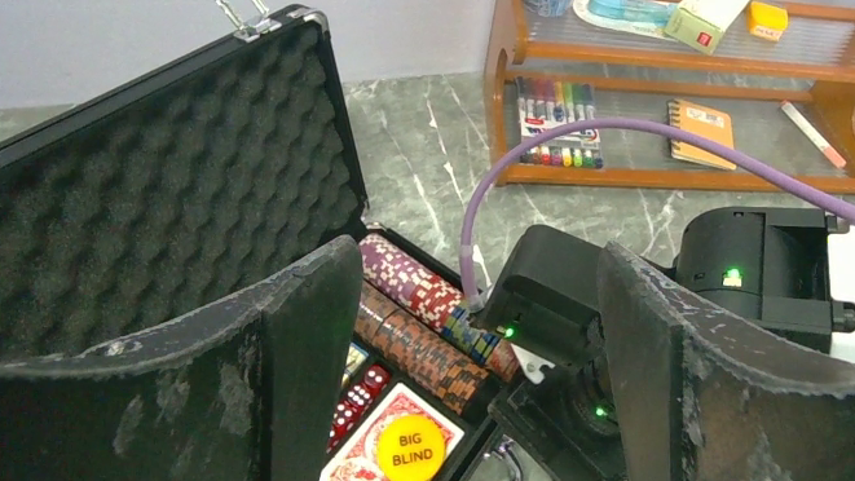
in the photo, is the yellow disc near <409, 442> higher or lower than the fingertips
The yellow disc near <409, 442> is lower in the photo.
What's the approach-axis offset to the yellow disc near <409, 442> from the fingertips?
3 centimeters more.
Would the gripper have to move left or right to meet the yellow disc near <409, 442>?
Confirmed: left.
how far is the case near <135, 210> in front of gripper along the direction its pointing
Close to 12 centimeters.
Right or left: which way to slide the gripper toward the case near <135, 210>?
From what I can see, left.
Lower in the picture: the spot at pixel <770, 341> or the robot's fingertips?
In the picture, the spot at pixel <770, 341> appears lower than the robot's fingertips.
